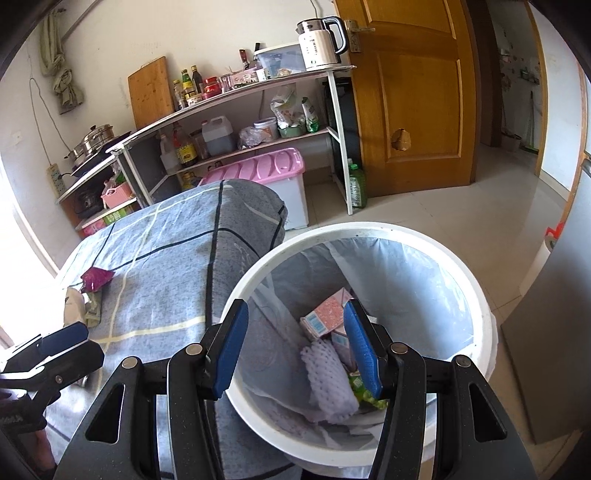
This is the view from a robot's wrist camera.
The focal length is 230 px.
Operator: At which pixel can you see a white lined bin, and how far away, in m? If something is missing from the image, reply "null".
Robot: (370, 227), 0.25 m
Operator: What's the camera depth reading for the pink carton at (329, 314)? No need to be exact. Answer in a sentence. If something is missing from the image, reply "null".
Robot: In this image, the depth of the pink carton at (329, 314) is roughly 0.26 m.
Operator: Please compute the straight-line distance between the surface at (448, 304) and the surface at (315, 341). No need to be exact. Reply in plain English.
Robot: Straight-line distance, the surface at (448, 304) to the surface at (315, 341): 0.16 m.
